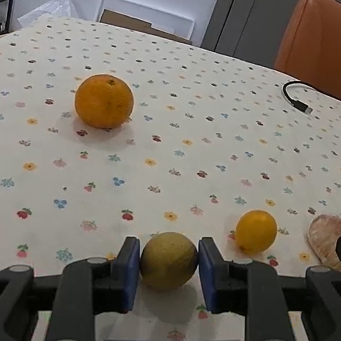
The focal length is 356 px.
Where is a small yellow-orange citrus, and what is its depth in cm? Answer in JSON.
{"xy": [256, 230], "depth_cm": 19.0}
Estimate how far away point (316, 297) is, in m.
0.08
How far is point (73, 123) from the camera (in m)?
0.25
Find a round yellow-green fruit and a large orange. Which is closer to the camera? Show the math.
Round yellow-green fruit: at (169, 261), depth ≈ 13.7 cm
Large orange: at (104, 101), depth ≈ 23.9 cm
Depths: 13.7 < 23.9
Answer: round yellow-green fruit
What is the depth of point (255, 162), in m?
0.28
